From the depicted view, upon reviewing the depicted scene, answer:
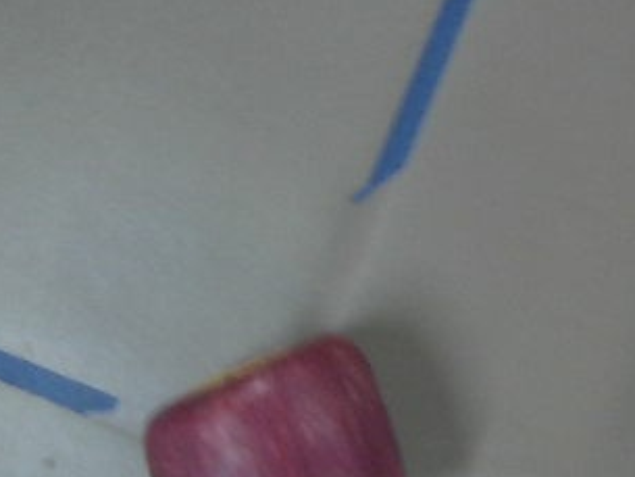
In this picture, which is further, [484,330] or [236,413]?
[484,330]

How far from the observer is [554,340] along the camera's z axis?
1.098 feet

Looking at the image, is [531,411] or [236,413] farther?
[531,411]

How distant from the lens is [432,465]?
0.34m

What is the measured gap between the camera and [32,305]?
14.02 inches

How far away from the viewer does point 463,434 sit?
1.109 feet

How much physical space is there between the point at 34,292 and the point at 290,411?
0.375ft

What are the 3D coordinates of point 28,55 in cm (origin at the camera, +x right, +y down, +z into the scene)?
(-10.0, -6.4, 35.8)

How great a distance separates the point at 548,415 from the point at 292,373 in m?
0.10

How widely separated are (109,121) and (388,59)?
100 millimetres

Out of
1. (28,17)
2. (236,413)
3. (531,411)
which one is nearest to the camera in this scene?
(236,413)

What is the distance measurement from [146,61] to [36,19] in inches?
1.63

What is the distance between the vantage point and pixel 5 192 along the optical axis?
35.8 cm

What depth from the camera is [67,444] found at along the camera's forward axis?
0.35 metres

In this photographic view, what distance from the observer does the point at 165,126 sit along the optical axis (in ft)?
1.15

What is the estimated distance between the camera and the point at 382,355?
0.34 m

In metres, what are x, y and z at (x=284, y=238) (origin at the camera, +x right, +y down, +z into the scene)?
(-0.011, 0.000, 0.346)

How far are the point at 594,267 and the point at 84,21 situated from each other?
0.20 metres

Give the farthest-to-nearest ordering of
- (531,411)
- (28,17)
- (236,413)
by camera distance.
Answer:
(28,17) → (531,411) → (236,413)

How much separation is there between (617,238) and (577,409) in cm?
6.2

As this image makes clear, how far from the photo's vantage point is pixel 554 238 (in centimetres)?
33.5

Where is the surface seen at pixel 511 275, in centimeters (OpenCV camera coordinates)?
(6.8, 1.3, 33.7)
